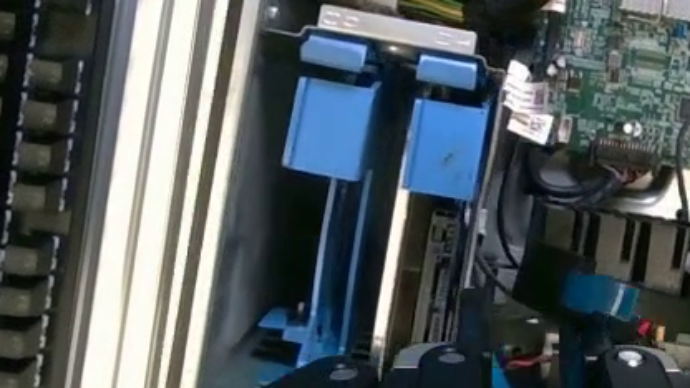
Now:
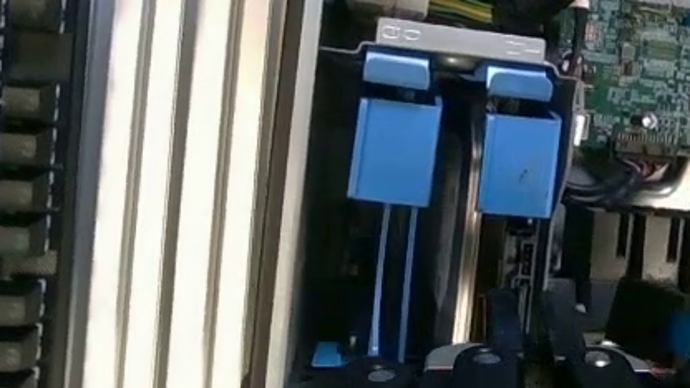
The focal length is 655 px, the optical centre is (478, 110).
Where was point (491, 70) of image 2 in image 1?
[422, 58]
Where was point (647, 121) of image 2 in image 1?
[629, 128]
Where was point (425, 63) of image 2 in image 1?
[362, 49]
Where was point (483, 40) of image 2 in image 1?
[418, 30]
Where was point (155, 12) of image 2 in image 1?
[174, 0]
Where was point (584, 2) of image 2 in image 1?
[559, 6]
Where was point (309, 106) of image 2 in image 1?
[244, 79]
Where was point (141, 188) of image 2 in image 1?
[152, 161]
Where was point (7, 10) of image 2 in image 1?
out of view
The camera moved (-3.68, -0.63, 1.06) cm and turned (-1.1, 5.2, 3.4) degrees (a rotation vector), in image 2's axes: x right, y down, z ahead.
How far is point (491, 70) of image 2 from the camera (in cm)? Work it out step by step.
Same point in image 1: (422, 58)
Lens distortion: small
Corrected for the turn = (422, 58) rotated by (1.1, -5.2, -3.4) degrees = (358, 50)
Parallax in x = 358 − 491 = -133 px
Pixels from centre = 358 − 478 = -120 px
Depth = (focal length × move right − pixels from centre × move ahead) / parallax = (655 × (-3.68) − (-120) × 1.06) / (-133) = (-2410.4 − (-127.2)) / (-133) = -2283.2 / (-133) = 17.2 cm
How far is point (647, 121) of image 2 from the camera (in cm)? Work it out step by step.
Same point in image 1: (629, 128)
Lens distortion: small
Corrected for the turn = (629, 128) rotated by (1.1, -5.2, -3.4) degrees = (568, 108)
Parallax in x = 568 − 647 = -79 px
Pixels from centre = 568 − 478 = 90 px
Depth = (focal length × move right − pixels from centre × move ahead) / parallax = (655 × (-3.68) − 90 × 1.06) / (-79) = (-2410.4 − 95.4) / (-79) = -2505.8 / (-79) = 31.7 cm
